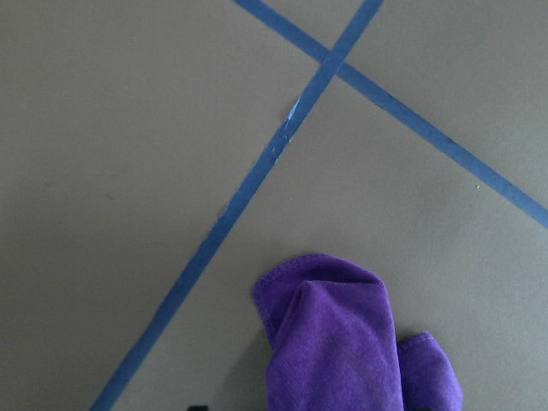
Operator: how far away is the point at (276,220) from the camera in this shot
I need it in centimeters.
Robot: 23.5 cm.
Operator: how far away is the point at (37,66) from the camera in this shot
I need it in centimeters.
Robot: 21.6 cm.
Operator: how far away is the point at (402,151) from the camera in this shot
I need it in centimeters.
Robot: 24.4 cm.
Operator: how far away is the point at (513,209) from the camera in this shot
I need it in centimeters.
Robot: 25.6 cm.
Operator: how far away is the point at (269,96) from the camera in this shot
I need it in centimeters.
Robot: 23.3 cm.
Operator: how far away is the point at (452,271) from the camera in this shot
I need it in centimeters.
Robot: 25.1 cm.
